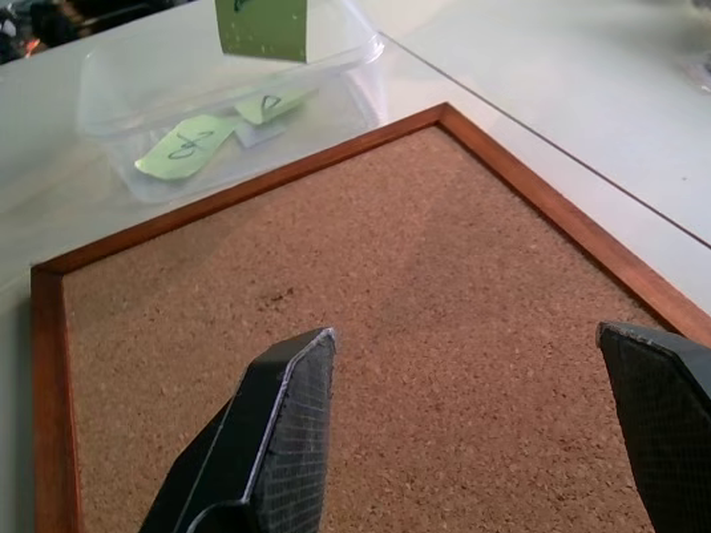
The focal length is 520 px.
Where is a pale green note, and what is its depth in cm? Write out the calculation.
Position in the image: (258, 109)
Edges: (242, 116), (308, 94)
Span in pixels = sqrt((308 - 242)^2 + (116 - 94)^2) = 70 px
True span ≈ 5.7 cm
Depth = focal length * true span / span in pixels = 520 * 5.7 / 70 = 42.3 cm
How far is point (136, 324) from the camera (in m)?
0.283
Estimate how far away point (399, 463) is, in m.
0.214
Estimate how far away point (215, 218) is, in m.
0.336
